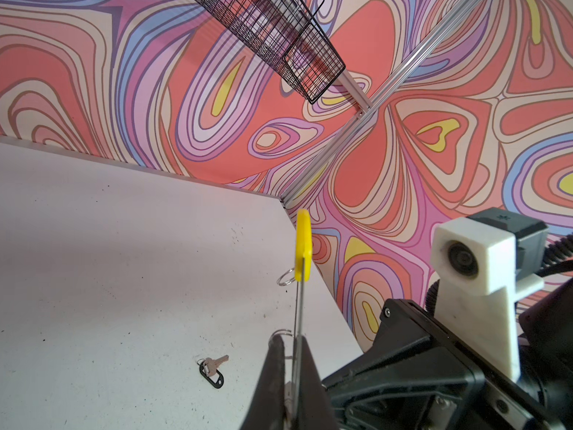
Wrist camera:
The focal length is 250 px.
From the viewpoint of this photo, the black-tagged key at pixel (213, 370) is 41.8 cm away.
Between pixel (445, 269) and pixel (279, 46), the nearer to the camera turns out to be pixel (445, 269).
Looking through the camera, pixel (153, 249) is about 48.4 cm away.
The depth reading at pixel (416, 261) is 73.2 cm.
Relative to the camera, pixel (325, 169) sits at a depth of 95.2 cm.
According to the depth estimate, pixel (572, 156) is 54.9 cm from the camera.
